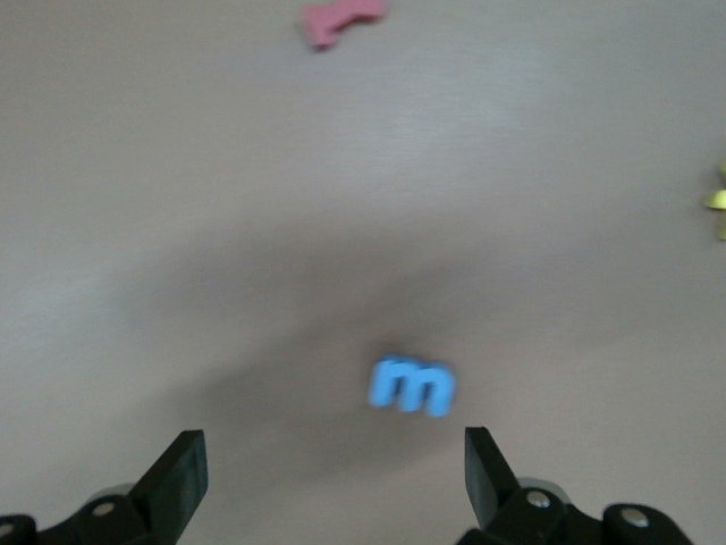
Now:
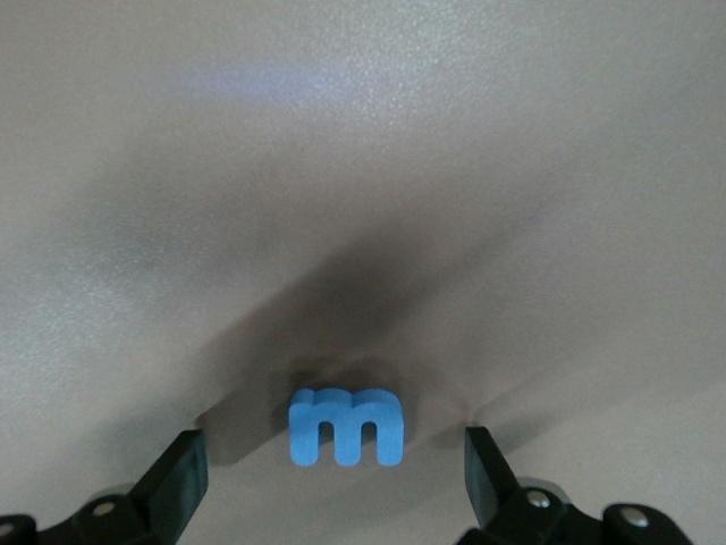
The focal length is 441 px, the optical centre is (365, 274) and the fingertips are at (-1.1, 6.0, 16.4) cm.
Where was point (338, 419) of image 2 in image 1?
[409, 377]
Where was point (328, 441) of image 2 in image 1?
[396, 392]
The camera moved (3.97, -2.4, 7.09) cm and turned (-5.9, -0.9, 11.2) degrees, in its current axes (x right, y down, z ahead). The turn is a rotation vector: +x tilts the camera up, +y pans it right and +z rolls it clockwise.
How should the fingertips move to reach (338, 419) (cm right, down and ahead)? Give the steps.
Same point in image 1: (409, 377)
Lens distortion: small
With the camera's turn undone = (409, 377) rotated by (5.9, 0.9, -11.2) degrees = (430, 320)
Disparity in y = 320 - 419 = -99 px
Pixels from centre = 320 - 274 = 46 px
Depth = (focal length × move down - pixels from centre × move ahead) / disparity = (441 × (-2.4) - 46 × 7.09) / (-99) = (-1058.4 - 326.14) / (-99) = -1384.54 / (-99) = 14.0 cm
Right of the camera = (x - centre x) × depth / focal length = (338 - 365) × 14.0 / 441 = -0.9 cm
Down from the camera = (y - centre y) × depth / focal length = (419 - 274) × 14.0 / 441 = 4.6 cm
From the fingertips = (right, down, depth) - fingertips = (-0.9, 4.6, 14.0) - (-1.1, 6.0, 16.4) = (0.2, -1.4, -2.4) cm
Is that point where the fingertips would close? maybe
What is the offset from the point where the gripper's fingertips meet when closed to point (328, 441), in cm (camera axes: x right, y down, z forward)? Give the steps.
Same point in image 1: (396, 392)
Lens distortion: small
With the camera's turn undone = (396, 392) rotated by (5.9, 0.9, -11.2) degrees = (420, 336)
Disparity in y = 336 - 441 = -105 px
Pixels from centre = 336 - 274 = 62 px
Depth = (focal length × move down - pixels from centre × move ahead) / disparity = (441 × (-2.4) - 62 × 7.09) / (-105) = (-1058.4 - 439.58) / (-105) = -1497.98 / (-105) = 14.3 cm
Right of the camera = (x - centre x) × depth / focal length = (328 - 365) × 14.3 / 441 = -1.2 cm
Down from the camera = (y - centre y) × depth / focal length = (441 - 274) × 14.3 / 441 = 5.4 cm
From the fingertips = (right, down, depth) - fingertips = (-1.2, 5.4, 14.3) - (-1.1, 6.0, 16.4) = (-0.1, -0.6, -2.1) cm
Is that point where the fingertips would close? yes
